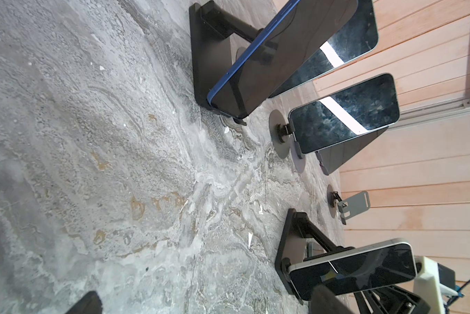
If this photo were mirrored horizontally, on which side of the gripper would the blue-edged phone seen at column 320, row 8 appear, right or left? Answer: Left
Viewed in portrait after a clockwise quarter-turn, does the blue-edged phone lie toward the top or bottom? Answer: Bottom
